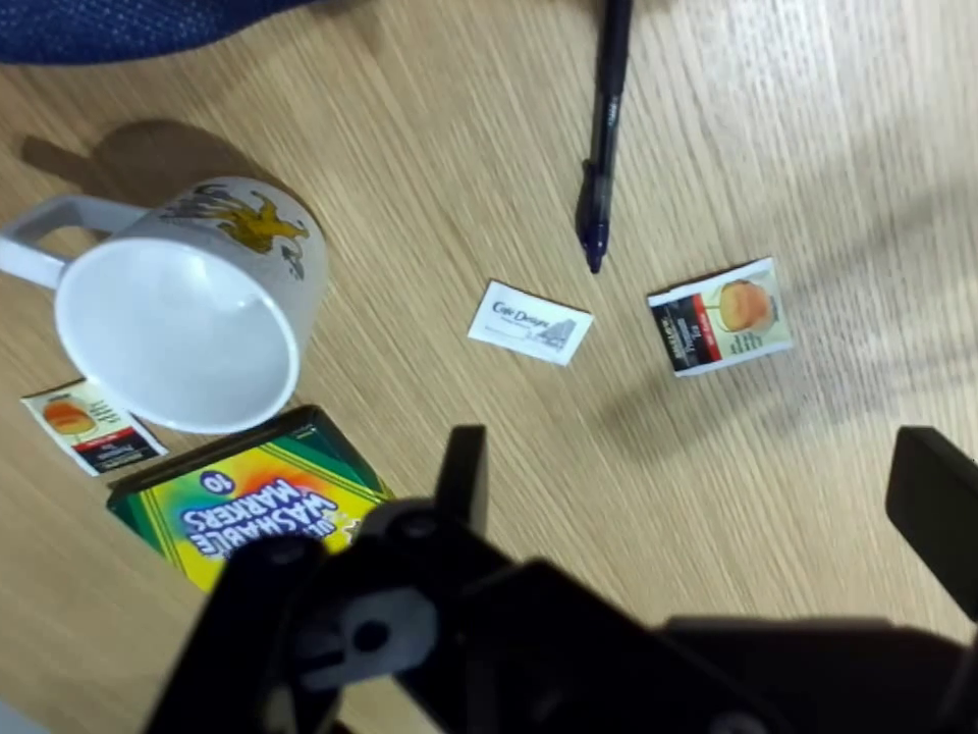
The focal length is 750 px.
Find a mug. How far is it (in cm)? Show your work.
Position in the image: (179, 325)
Endpoints: (152, 209), (179, 431)
Apparent size = √((179 − 152)² + (431 − 209)²) = 224 px
True size ≈ 9.7 cm
Depth = focal length × true size / apparent size = 750 × 9.7 / 224 = 32.5 cm
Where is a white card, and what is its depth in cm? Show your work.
Position in the image: (529, 322)
Endpoints: (478, 308), (580, 343)
Apparent size = √((580 − 478)² + (343 − 308)²) = 108 px
True size ≈ 5.8 cm
Depth = focal length × true size / apparent size = 750 × 5.8 / 108 = 40.3 cm
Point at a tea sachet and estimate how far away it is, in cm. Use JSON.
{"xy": [720, 319], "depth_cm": 39.2}
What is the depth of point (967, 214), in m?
0.356
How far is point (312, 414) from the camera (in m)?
0.435
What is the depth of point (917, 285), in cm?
38.0
